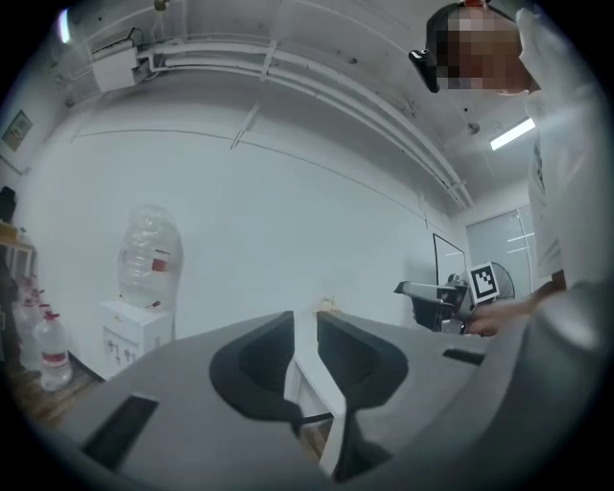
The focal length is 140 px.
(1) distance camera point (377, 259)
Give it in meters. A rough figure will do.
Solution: approx. 1.25 m
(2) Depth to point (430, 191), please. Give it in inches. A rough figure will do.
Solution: approx. 91 in
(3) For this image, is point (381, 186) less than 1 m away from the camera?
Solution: no
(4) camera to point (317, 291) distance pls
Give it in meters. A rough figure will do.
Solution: approx. 0.97 m
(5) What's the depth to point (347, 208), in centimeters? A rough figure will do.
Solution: approx. 126 cm
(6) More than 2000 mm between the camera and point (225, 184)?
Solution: no
